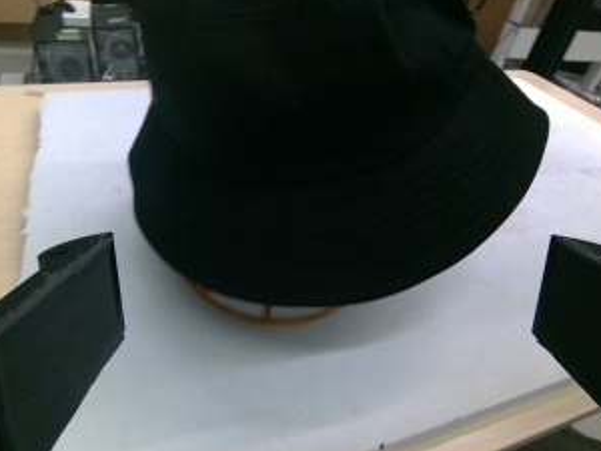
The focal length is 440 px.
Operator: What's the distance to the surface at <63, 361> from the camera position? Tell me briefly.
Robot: 2.6 in from the camera.
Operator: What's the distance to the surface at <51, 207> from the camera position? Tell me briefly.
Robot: 14.3 in from the camera.
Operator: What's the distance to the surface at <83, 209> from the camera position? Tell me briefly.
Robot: 14.5 in from the camera.
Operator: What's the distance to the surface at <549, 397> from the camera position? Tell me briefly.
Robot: 11.8 in from the camera.
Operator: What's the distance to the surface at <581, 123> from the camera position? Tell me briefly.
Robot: 27.2 in from the camera.
